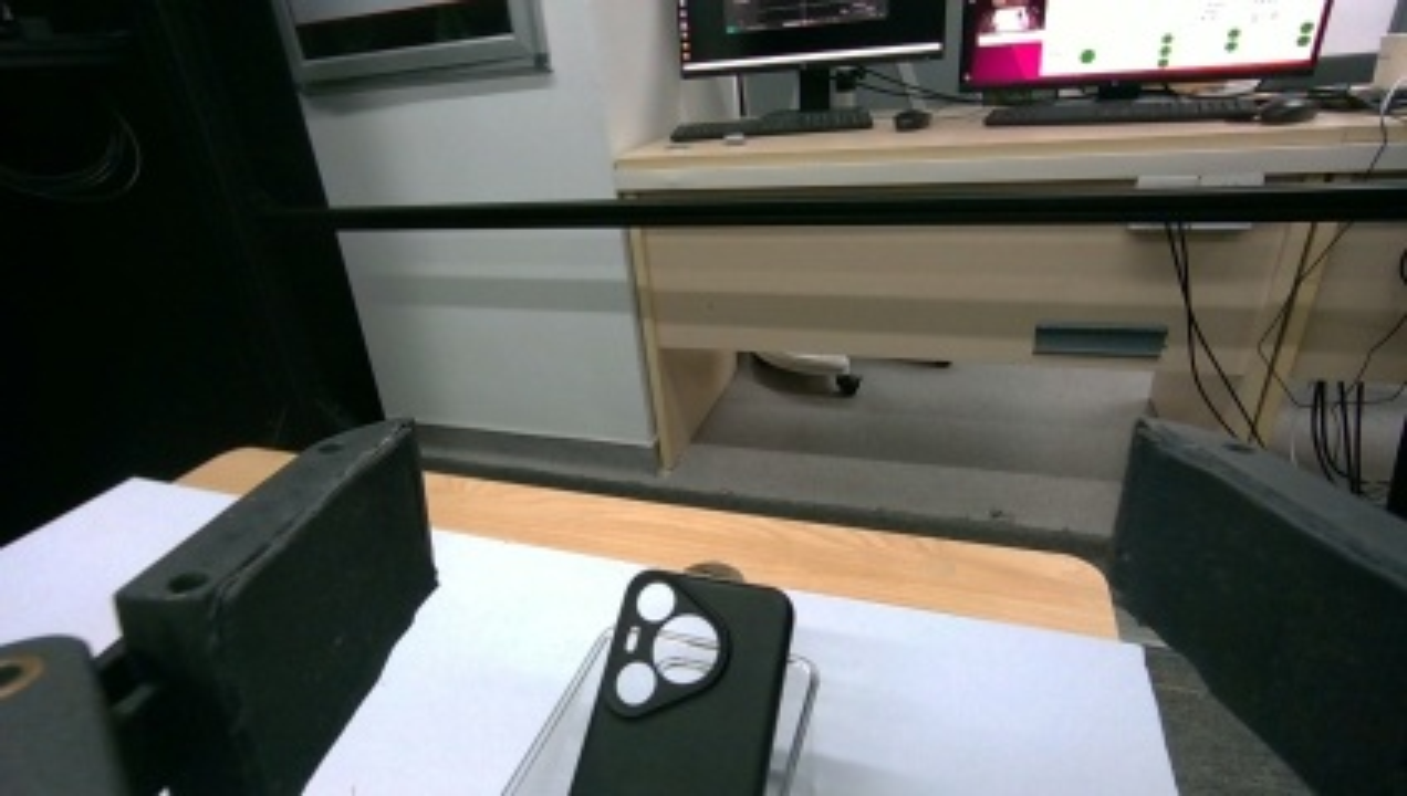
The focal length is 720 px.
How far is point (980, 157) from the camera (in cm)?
121.5
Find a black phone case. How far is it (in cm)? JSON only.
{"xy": [675, 741], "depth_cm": 28.5}
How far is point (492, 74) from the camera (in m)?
1.441
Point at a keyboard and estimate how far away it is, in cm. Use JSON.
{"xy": [784, 124], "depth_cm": 157.7}
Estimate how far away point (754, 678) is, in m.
0.292
